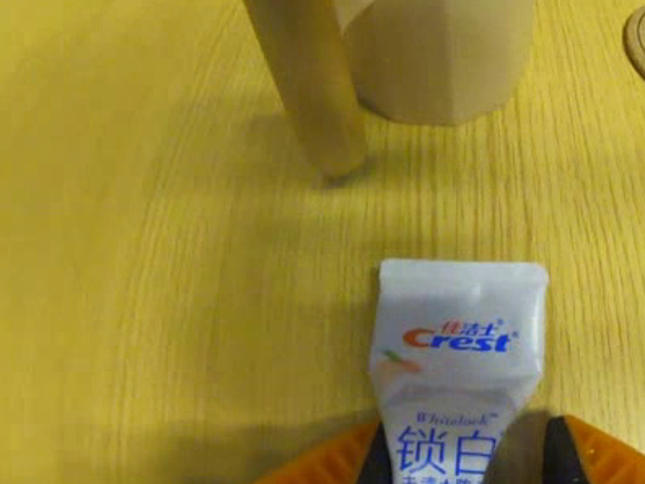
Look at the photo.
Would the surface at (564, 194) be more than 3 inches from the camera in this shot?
Yes
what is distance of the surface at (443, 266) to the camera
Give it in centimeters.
About 15.8 centimeters
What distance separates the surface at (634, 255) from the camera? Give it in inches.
About 6.0 inches
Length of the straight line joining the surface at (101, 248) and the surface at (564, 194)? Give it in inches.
About 7.5 inches
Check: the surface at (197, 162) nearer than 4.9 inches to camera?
No
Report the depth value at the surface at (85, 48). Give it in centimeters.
About 29.8 centimeters
